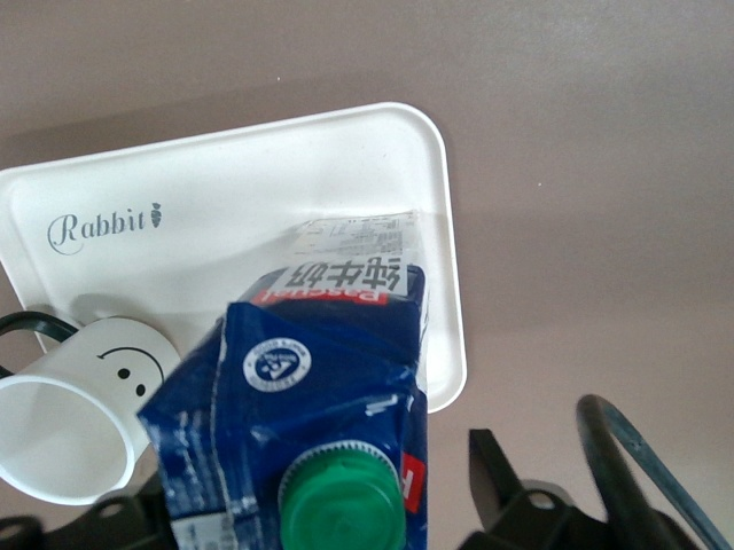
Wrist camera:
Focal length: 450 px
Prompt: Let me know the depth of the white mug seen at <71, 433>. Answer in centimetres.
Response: 29.0 cm

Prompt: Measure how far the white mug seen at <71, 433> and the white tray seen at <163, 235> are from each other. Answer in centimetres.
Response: 14.4 cm

